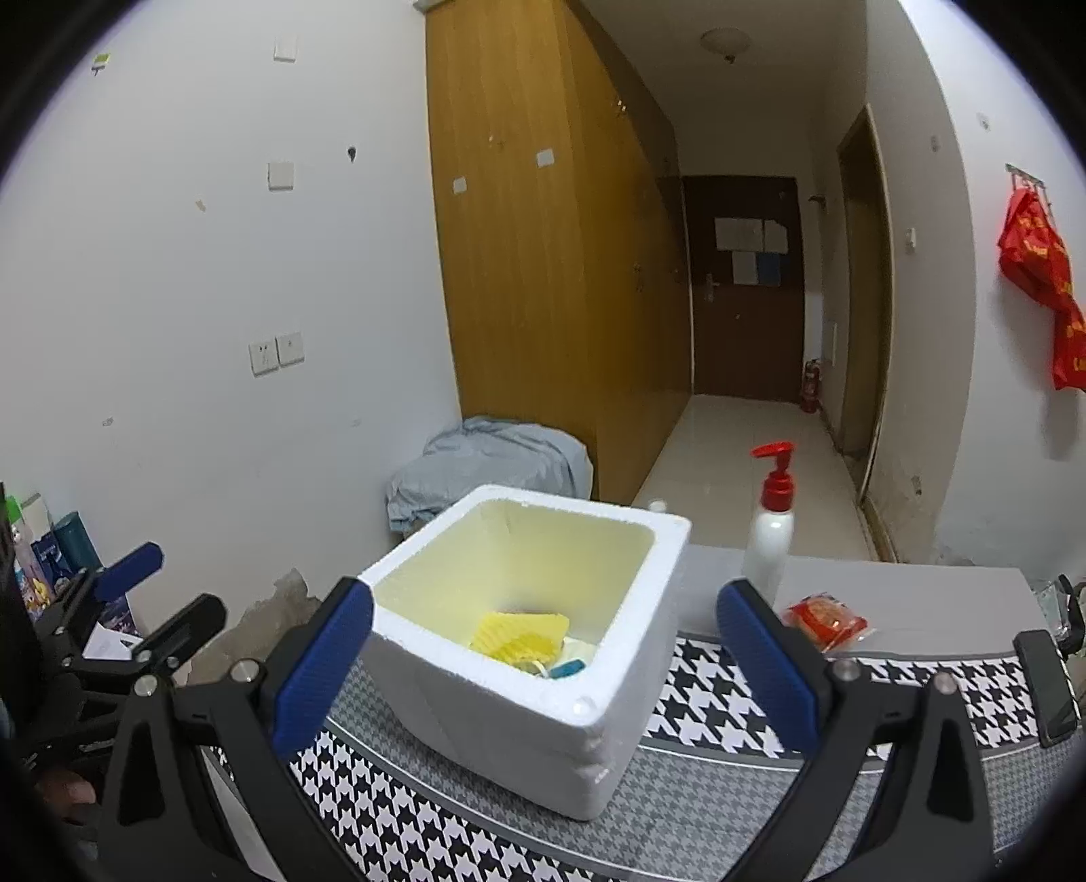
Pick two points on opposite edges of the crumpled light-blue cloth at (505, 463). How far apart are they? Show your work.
Actual size ≈ 71.6 cm
Edge pixels: (385, 489), (586, 446)
Size in the image = √((586 − 385)² + (489 − 446)²) = 206 px
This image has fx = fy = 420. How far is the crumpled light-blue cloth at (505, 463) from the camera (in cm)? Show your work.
Depth = focal length × actual size / size in the image = 420 × 71.6 / 206 = 146.0 cm
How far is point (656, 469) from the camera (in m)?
2.394
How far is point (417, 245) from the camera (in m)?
1.353
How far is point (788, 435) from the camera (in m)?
2.641
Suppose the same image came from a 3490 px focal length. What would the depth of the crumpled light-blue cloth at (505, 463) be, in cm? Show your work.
Depth = focal length × actual size / size in the image = 3490 × 71.6 / 206 = 1213.0 cm
